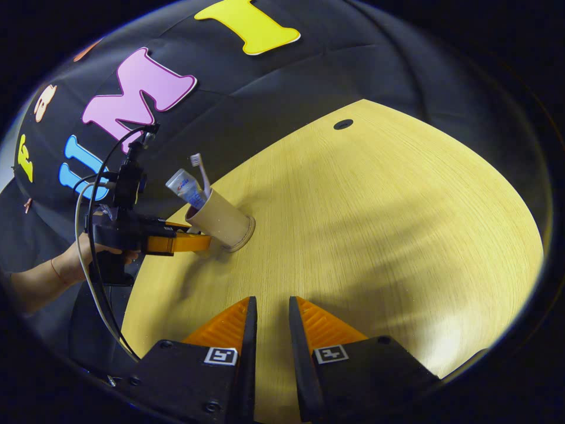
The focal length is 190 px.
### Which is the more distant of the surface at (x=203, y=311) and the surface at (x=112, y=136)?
The surface at (x=112, y=136).

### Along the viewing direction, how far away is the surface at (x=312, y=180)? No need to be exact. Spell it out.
Thirty-four centimetres.

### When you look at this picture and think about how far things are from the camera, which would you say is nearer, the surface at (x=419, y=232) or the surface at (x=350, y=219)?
The surface at (x=419, y=232).

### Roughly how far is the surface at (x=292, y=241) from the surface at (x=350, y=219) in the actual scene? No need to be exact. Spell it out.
Nine centimetres.

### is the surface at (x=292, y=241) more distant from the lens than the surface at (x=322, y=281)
Yes.

